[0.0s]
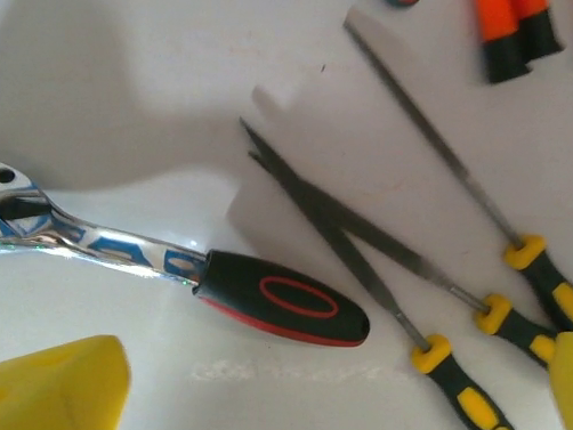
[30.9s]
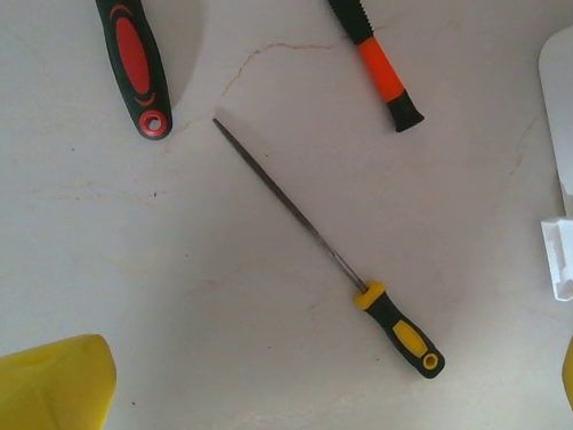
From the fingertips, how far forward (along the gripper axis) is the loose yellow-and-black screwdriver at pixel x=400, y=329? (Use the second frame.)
10.5 centimeters ahead.
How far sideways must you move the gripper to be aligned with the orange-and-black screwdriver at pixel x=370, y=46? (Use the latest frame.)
About 1.7 centimeters to the right.
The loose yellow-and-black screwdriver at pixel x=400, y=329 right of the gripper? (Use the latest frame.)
yes
